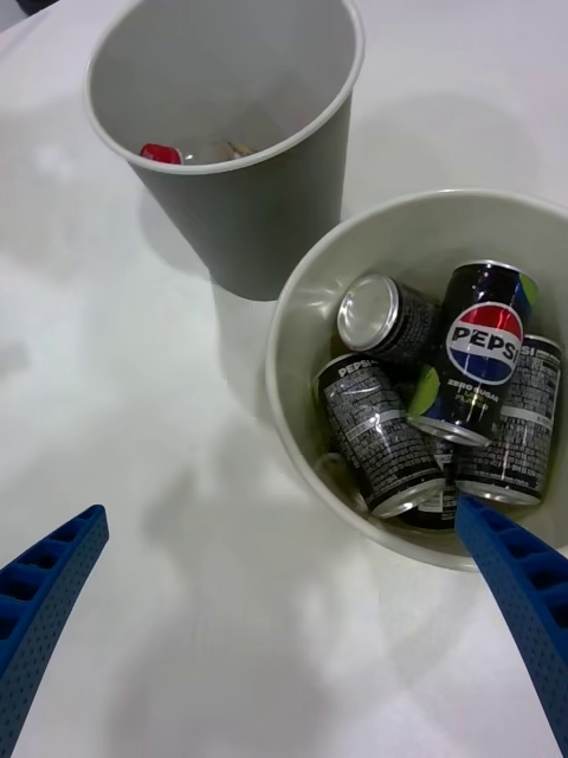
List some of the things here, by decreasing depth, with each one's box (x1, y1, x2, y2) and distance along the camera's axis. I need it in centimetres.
1. black pepsi can: [400, 436, 458, 531], 30.7 cm
2. beige round bucket: [266, 191, 568, 568], 29.8 cm
3. black pepsi can: [337, 271, 439, 368], 29.4 cm
4. black pepsi can: [314, 354, 444, 519], 28.5 cm
5. black pepsi can: [409, 261, 537, 447], 27.7 cm
6. black pepsi can: [457, 335, 562, 506], 27.5 cm

